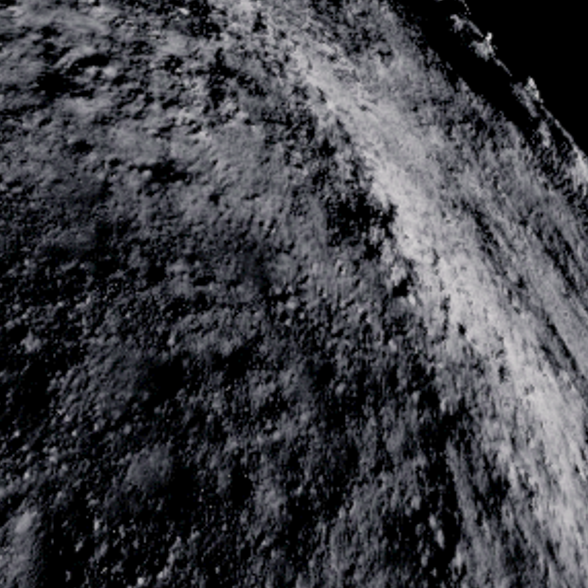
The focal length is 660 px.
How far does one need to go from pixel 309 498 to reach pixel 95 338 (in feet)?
14.5

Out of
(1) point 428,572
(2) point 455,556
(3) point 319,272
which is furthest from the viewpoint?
(3) point 319,272

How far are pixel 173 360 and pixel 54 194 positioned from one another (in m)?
3.70

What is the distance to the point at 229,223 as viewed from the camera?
49.7ft

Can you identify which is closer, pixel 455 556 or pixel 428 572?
pixel 428 572

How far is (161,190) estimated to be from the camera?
14.0 metres

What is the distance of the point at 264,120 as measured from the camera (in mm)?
21087

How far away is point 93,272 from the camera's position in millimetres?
11122

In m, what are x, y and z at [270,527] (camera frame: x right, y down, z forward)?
(-0.38, 3.45, 10.51)

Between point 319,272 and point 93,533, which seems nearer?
point 93,533

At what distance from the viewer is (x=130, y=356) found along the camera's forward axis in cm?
1058

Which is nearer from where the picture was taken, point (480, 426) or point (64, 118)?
point (64, 118)

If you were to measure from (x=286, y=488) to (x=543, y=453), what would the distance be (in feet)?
40.5

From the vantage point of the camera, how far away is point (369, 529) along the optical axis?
12.1 m

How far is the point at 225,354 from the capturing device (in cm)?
1221

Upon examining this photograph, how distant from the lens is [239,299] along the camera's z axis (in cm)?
1358

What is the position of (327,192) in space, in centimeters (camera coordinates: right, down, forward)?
(109, -341, 2121)

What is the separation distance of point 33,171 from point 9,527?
6.26 m

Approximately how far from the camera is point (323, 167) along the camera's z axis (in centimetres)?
2261

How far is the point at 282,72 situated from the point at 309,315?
15500 mm

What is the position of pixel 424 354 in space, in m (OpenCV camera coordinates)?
(3.56, 1.55, 18.54)

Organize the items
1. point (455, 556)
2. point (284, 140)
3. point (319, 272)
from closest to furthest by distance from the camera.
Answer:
point (455, 556) → point (319, 272) → point (284, 140)

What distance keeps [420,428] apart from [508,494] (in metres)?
3.10
